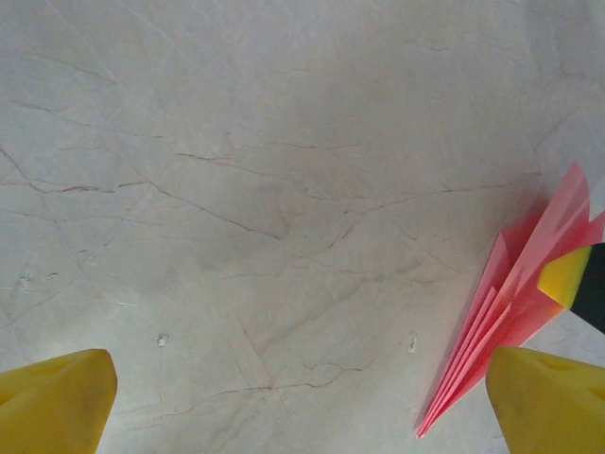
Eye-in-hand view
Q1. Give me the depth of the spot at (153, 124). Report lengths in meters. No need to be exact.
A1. 0.14 meters

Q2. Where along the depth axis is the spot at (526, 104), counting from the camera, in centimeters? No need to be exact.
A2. 25 centimeters

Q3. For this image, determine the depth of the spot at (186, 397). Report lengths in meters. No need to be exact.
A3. 0.15 meters

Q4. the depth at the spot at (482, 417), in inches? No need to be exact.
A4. 10 inches

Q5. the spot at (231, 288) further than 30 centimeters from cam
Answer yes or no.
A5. no

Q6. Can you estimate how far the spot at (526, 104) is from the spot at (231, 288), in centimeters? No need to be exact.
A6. 24 centimeters

